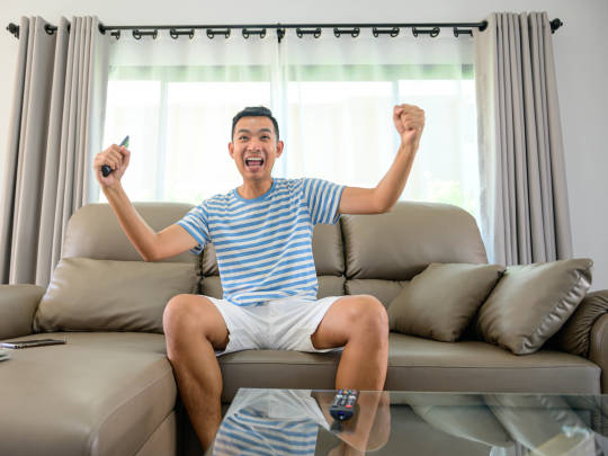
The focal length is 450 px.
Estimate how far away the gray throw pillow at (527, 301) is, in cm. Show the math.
Edge pixels: (576, 258), (514, 354)
True size ≈ 33.0 cm
Apparent size = √((576 − 514)² + (354 − 258)²) = 114 px
Depth = focal length × true size / apparent size = 450 × 33.0 / 114 = 130.3 cm
